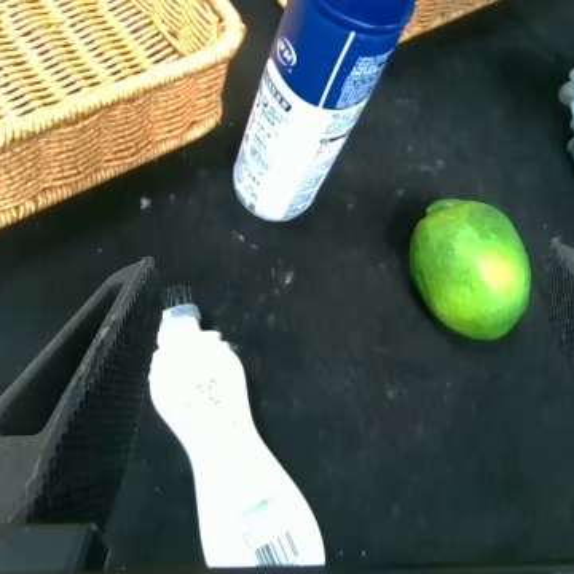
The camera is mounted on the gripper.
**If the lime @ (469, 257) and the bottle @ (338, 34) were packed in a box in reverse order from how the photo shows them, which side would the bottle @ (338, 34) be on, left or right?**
right

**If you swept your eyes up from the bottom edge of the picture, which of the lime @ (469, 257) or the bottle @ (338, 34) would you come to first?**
the lime

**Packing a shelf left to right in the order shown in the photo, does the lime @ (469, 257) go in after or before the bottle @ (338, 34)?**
after

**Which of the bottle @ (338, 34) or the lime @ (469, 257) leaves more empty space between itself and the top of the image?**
the lime

